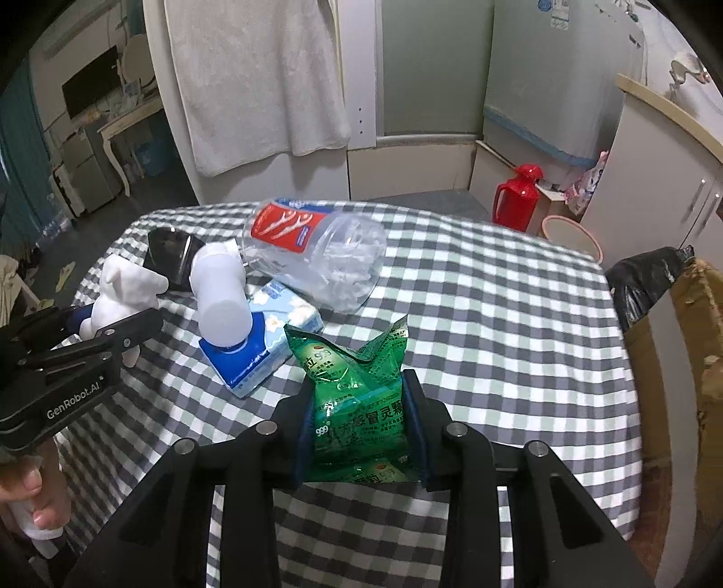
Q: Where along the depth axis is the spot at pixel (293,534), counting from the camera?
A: Roughly 0.11 meters
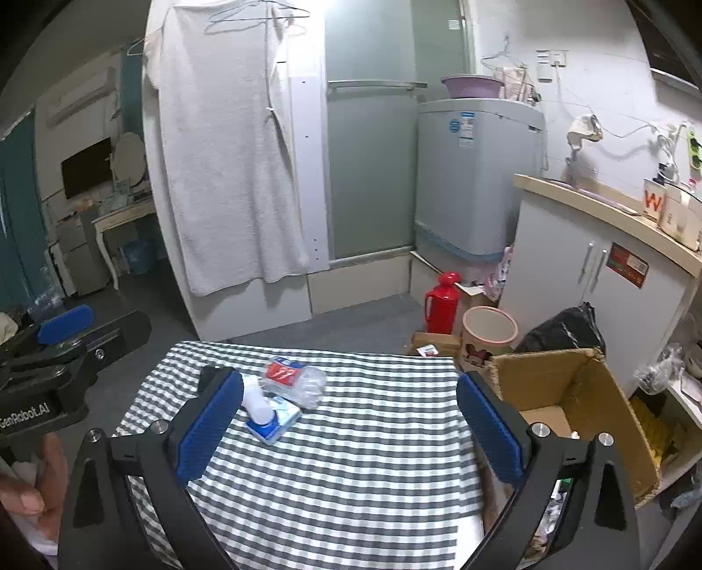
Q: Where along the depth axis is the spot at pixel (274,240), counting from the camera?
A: Roughly 1.10 meters
